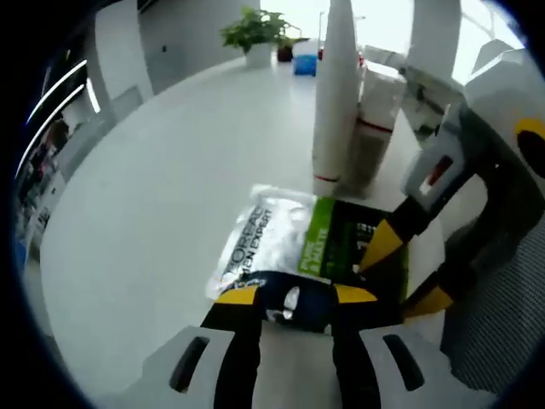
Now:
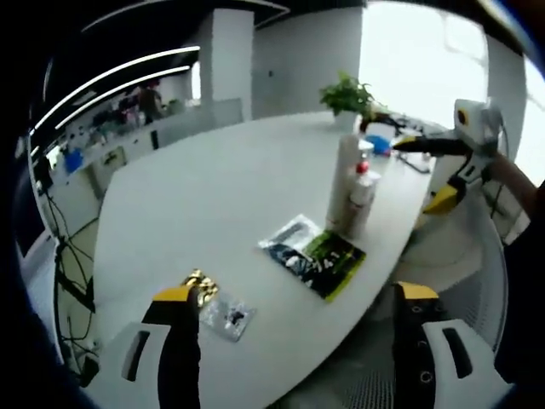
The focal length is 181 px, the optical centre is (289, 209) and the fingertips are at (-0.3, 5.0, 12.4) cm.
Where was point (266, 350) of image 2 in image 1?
out of view
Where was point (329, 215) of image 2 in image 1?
[320, 169]
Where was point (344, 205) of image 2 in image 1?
[349, 141]
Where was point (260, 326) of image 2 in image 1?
out of view
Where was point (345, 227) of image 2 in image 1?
[352, 181]
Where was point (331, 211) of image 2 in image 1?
[326, 161]
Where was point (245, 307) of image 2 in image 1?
out of view
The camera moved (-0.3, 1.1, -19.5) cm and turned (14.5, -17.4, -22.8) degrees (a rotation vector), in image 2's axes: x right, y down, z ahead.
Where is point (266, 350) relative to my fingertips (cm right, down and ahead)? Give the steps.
Same point in image 1: out of view, so can't triangulate
Depth ~ 17.8 cm
Right of the camera ~ -3.0 cm
Down from the camera ~ 17.9 cm
Offset = (right, down, depth) - fingertips = (-3.0, 17.9, 17.8) - (-0.3, 5.0, 12.4) = (-2.7, 12.9, 5.4) cm
Between the fingers? no
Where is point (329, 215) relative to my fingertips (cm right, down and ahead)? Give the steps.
Same point in image 1: (320, 169)
Lens distortion: small
Corrected for the turn = (320, 169) rotated by (-14.5, 17.4, 22.8) degrees = (385, 241)
Parallax in x = 385 - 329 = 56 px
Pixels from centre = 385 - 289 = 96 px
Depth = (focal length * move right - pixels from centre * move ahead) / parallax = (181 * (-0.3) - 96 * (-19.5)) / 56 = (-54.3 - (-1872)) / 56 = 1817.7 / 56 = 32.5 cm
Right of the camera ~ 7.1 cm
Down from the camera ~ 0.9 cm
Offset = (right, down, depth) - fingertips = (7.1, 0.9, 32.5) - (-0.3, 5.0, 12.4) = (7.4, -4.1, 20.1) cm
Between the fingers? no
